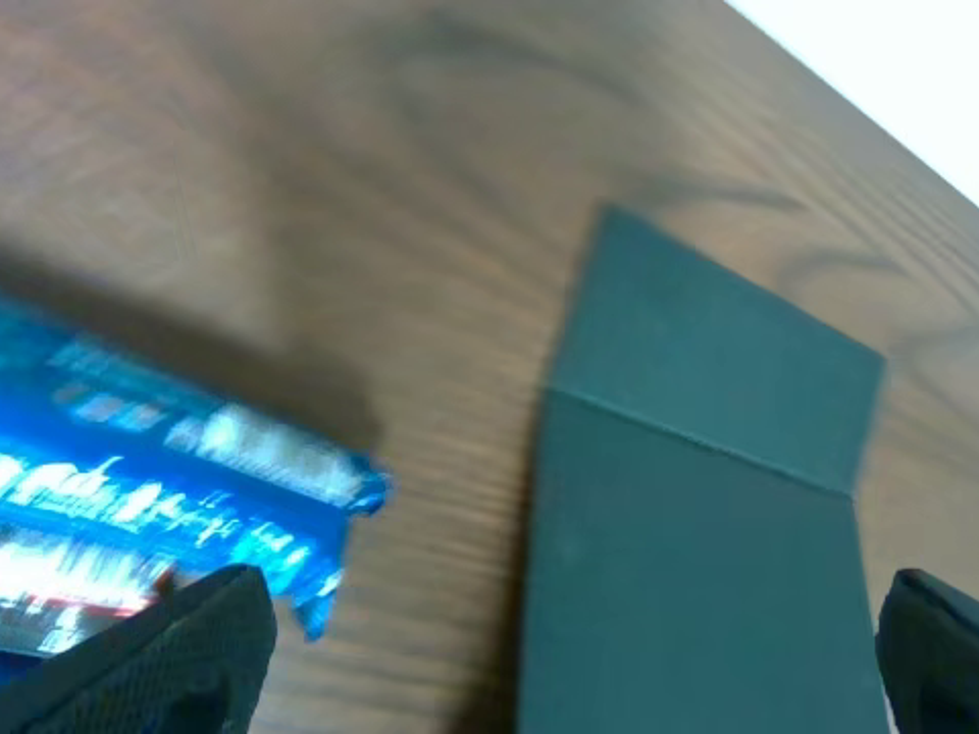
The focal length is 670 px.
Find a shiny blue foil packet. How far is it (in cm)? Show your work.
Location: (72, 445)
Edges: (80, 537), (154, 367)
Size in pixels = sqrt((154 - 80)^2 + (537 - 367)^2) = 185 px
Real size ≈ 4.4 cm
Distance from the camera = focal length * real size / size in pixels = 670 * 4.4 / 185 = 15.9 cm
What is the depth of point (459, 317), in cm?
24.0
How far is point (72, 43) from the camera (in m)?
0.18
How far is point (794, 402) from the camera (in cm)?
33.0
